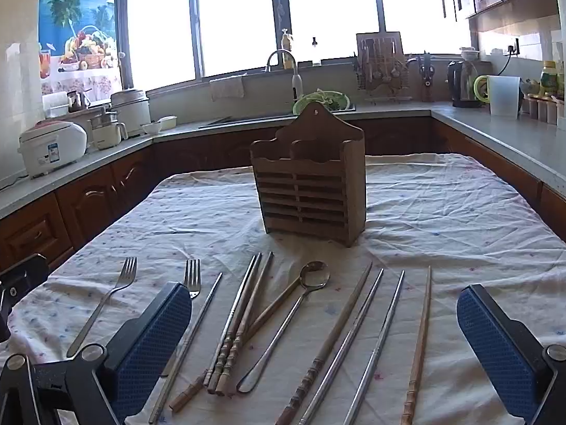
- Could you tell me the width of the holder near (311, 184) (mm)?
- approx. 160 mm
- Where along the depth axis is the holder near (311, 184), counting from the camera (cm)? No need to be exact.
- approx. 42 cm
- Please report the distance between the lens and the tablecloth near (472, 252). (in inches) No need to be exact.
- approx. 14 in
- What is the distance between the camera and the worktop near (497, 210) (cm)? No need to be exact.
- approx. 45 cm
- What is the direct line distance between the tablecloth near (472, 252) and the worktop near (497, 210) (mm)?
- approx. 133 mm
